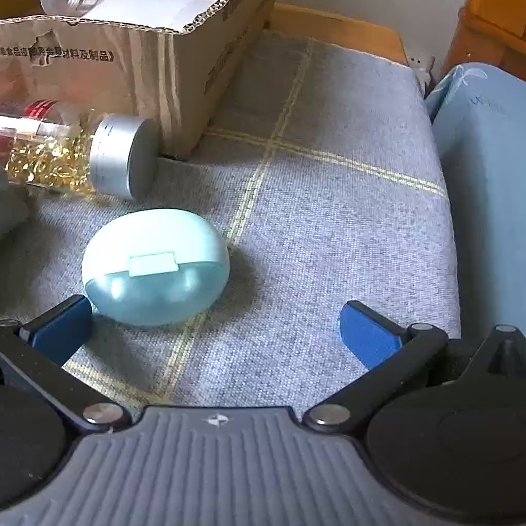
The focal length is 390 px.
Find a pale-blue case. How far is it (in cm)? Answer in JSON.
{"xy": [156, 267], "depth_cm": 13.4}
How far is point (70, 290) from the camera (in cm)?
15.7
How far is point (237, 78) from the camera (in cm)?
26.5
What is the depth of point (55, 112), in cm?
17.1
